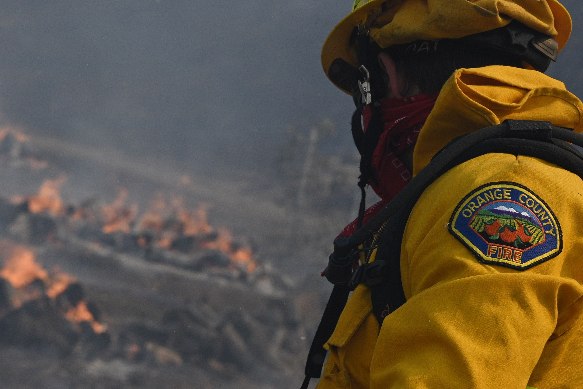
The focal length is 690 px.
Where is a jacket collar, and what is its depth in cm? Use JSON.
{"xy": [495, 106], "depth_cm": 61.4}
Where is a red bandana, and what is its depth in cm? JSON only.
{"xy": [393, 145], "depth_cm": 76.4}
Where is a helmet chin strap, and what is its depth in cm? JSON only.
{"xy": [358, 116], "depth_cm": 86.3}
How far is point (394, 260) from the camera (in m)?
0.607
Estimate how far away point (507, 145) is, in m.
0.583
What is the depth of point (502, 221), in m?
0.532
